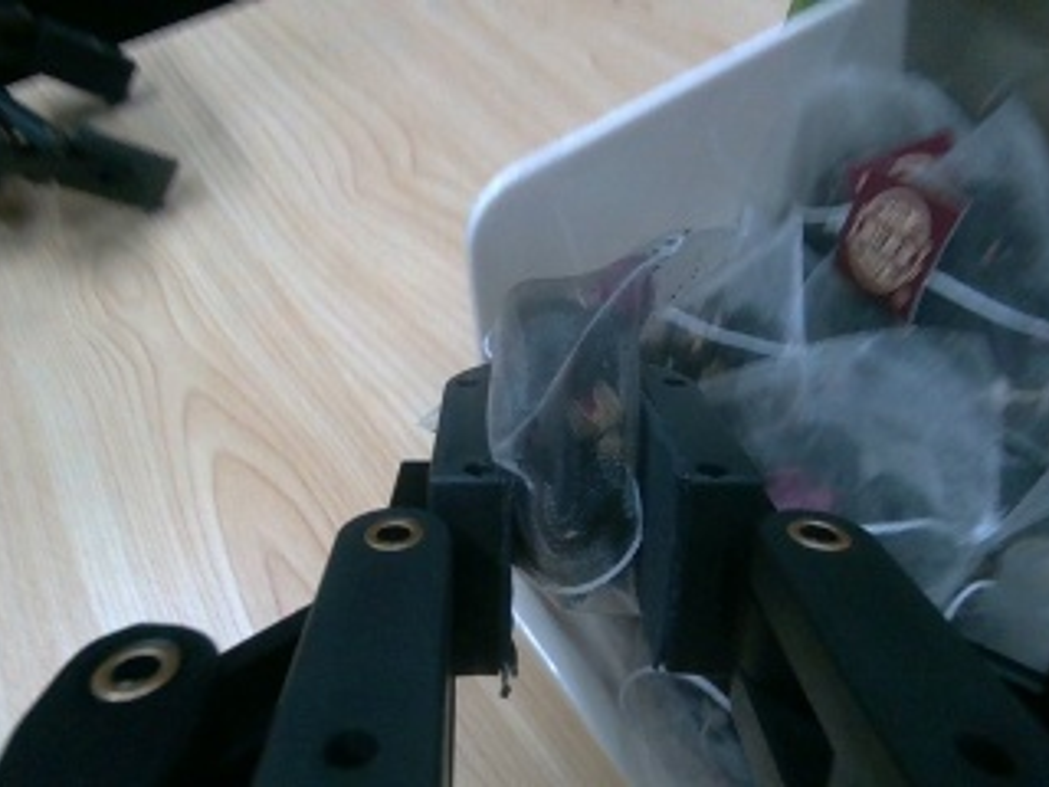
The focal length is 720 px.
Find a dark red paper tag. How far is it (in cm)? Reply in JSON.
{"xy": [903, 218], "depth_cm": 11.0}
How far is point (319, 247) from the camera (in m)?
0.270
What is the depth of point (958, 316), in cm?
10.8
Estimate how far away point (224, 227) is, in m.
0.282
